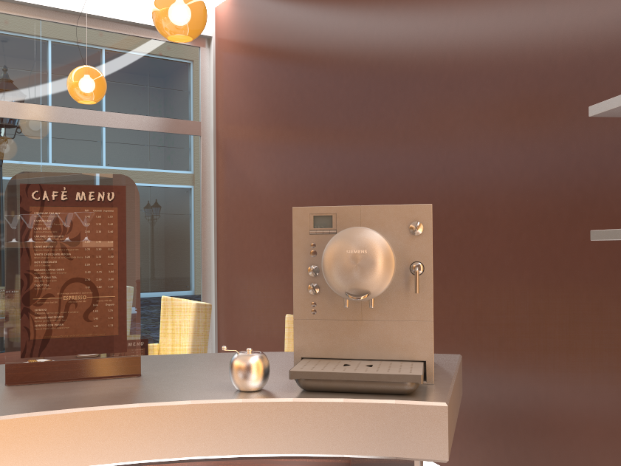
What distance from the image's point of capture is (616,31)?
2.52 metres

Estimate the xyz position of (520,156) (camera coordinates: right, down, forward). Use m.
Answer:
(0.99, -0.36, 3.13)

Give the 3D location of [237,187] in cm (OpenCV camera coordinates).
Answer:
(-70, -44, 622)

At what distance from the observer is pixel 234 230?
247 inches

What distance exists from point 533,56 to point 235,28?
383 centimetres

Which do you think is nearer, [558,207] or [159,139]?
[558,207]

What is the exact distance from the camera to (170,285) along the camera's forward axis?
20.9 feet

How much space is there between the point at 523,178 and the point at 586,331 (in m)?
0.79

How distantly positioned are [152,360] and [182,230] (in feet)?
16.6

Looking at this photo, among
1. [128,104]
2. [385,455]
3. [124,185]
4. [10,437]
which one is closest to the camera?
[10,437]

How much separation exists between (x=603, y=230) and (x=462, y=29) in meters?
1.78

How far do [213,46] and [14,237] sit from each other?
5692 mm

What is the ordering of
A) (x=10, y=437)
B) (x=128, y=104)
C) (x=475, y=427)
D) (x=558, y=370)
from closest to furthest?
(x=10, y=437) → (x=558, y=370) → (x=475, y=427) → (x=128, y=104)

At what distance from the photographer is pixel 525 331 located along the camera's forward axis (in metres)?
3.09

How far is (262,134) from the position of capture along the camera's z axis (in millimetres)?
5825

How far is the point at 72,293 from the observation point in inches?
51.0

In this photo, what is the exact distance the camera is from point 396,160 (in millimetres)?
4193

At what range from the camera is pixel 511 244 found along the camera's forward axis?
320 cm

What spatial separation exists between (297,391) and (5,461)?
0.49 meters

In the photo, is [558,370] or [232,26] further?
[232,26]

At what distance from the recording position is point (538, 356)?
2999mm

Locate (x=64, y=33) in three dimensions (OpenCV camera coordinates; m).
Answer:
(-2.22, -1.80, 5.86)

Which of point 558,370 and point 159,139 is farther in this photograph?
point 159,139
